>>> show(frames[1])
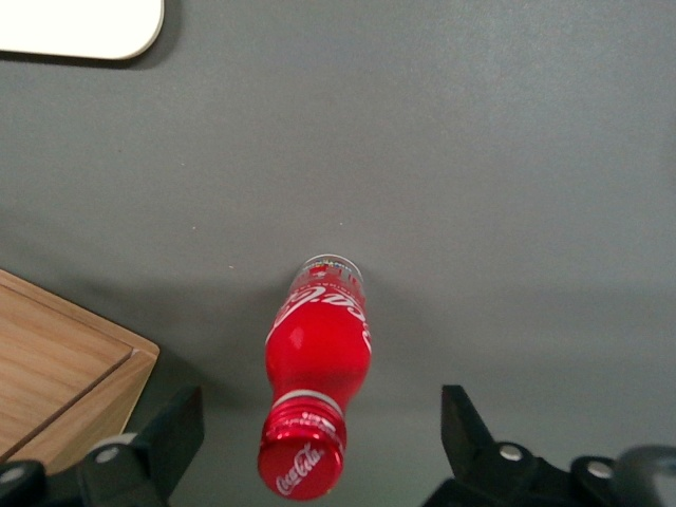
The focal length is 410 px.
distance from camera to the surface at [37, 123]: 277 millimeters
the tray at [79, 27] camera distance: 261 millimeters
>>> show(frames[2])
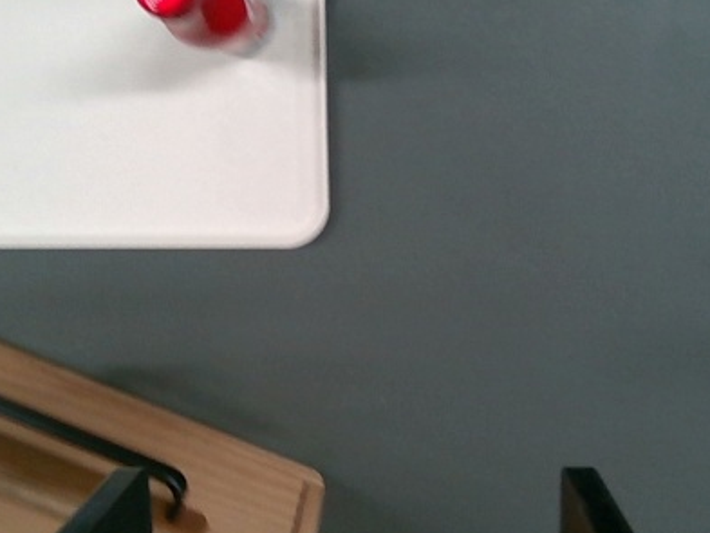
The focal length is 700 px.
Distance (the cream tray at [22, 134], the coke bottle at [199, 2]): 260 millimeters
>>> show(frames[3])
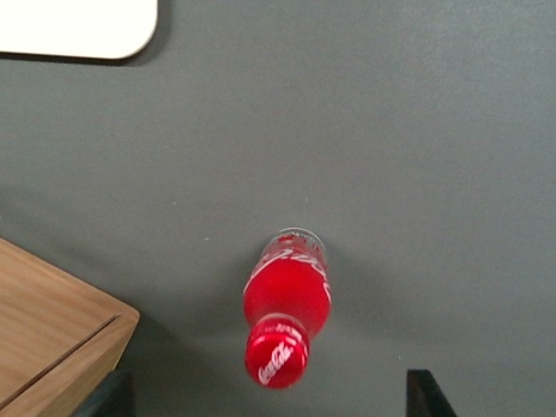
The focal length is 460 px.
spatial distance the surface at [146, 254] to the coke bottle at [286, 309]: 189 millimeters
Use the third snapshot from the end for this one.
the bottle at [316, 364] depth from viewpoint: 166 millimeters
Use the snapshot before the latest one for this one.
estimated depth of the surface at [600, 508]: 119 millimeters
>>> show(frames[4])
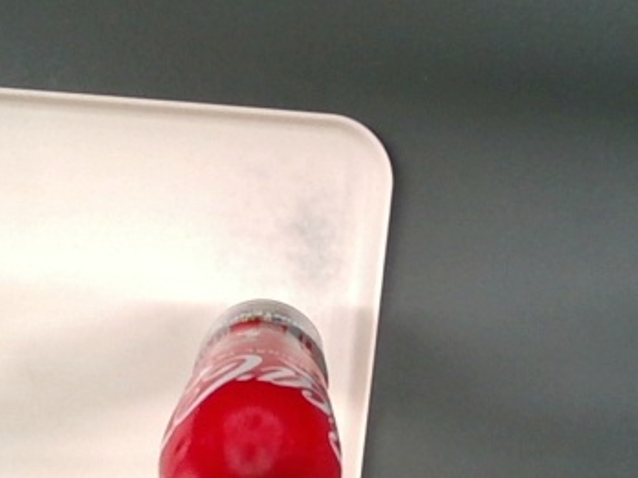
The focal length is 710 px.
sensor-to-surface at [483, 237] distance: 387 millimeters
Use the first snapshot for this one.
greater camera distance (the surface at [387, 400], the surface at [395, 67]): the surface at [387, 400]
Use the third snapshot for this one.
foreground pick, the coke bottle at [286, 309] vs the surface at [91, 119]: the coke bottle at [286, 309]
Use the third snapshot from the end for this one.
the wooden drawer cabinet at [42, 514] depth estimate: 432 millimeters
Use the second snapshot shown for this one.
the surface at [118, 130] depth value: 538 millimeters
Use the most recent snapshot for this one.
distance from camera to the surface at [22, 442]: 383 millimeters
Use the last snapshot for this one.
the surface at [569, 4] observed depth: 380 millimeters
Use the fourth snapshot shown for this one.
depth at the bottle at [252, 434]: 170 millimeters
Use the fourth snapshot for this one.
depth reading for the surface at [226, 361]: 210 millimeters
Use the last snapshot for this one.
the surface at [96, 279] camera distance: 378 millimeters
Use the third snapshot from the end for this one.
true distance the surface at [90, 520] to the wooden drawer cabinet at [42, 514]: 359 millimeters
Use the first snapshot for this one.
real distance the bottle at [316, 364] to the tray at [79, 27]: 266 millimeters
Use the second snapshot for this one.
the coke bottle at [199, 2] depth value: 353 millimeters
